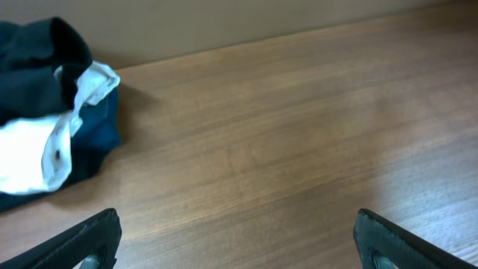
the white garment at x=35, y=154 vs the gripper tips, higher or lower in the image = higher
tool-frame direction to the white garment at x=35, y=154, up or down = down
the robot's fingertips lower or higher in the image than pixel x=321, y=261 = higher
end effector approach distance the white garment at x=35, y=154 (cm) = 16.6
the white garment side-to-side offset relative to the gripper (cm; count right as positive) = -23.4
